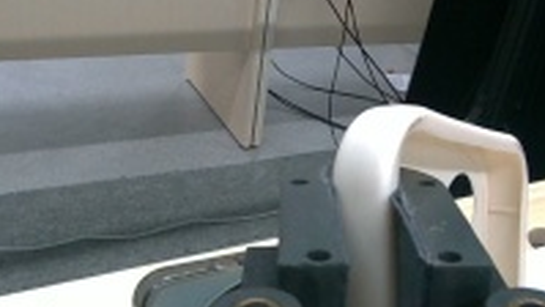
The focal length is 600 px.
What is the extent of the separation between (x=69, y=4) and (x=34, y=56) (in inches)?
6.19

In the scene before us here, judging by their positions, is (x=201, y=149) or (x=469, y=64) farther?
(x=201, y=149)

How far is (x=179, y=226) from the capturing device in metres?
1.515

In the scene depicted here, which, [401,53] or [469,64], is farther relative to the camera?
[401,53]

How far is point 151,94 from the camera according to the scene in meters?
2.124

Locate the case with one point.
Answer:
[439, 141]

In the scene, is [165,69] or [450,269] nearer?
[450,269]

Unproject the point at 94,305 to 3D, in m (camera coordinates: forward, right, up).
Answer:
(0.383, -0.113, -0.097)

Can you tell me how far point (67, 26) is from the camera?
1.474m

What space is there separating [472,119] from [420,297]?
1.557 meters

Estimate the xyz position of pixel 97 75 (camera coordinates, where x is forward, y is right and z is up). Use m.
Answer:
(2.201, -0.628, 0.280)

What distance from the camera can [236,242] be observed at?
1493mm

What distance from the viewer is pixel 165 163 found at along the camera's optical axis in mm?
1750

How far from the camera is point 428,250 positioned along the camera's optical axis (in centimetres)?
7.9

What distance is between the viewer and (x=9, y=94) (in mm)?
2004

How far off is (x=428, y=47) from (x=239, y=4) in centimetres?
51.1

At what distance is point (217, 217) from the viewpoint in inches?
61.50

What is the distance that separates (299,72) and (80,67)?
810mm
